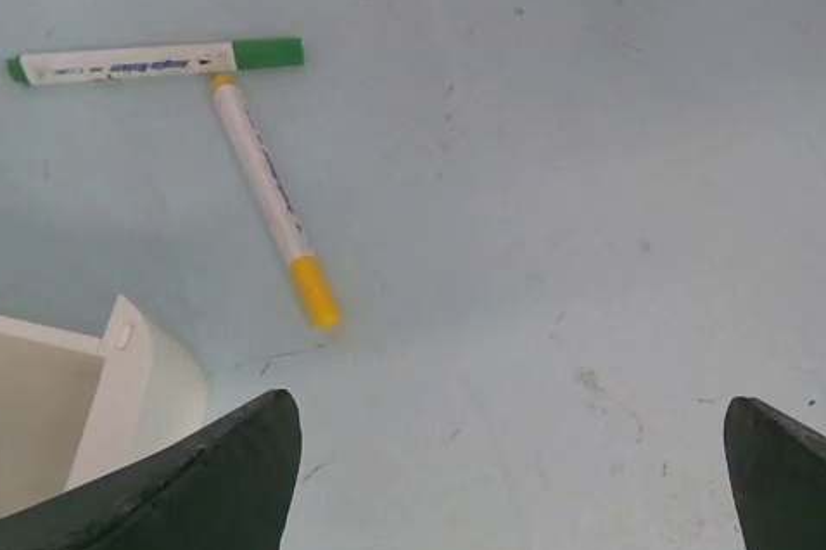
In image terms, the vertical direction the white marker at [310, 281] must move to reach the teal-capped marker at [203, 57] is up.
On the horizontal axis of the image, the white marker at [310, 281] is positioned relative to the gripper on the left.
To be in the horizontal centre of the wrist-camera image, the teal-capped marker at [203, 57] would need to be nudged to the right.
